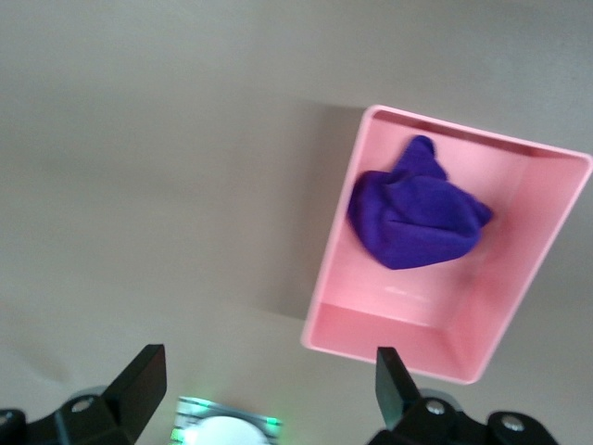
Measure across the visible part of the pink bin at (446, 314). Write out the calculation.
Actual size ~ 33.0 cm
Edge pixels: (415, 371), (479, 131)
Size in pixels = sqrt((479 - 415)**2 + (371 - 131)**2) = 248 px
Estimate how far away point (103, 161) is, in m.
0.517
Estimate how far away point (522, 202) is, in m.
0.466
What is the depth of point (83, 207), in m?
0.549
